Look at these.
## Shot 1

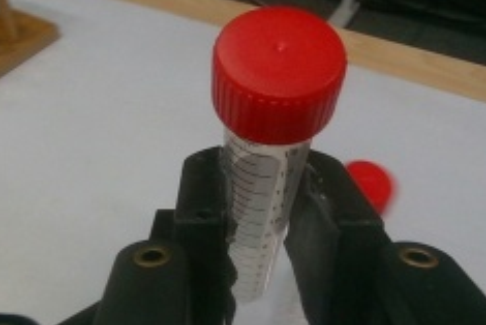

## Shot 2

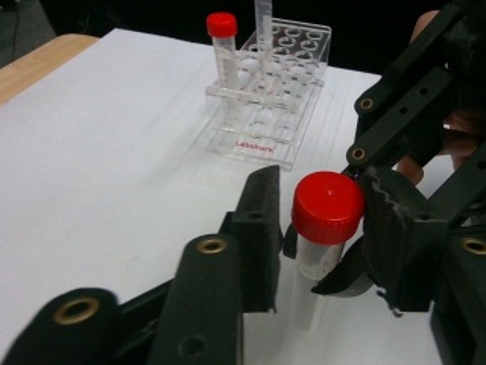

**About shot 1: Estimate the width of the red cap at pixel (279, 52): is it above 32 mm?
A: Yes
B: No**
B: No

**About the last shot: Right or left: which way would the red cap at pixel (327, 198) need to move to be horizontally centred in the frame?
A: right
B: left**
B: left

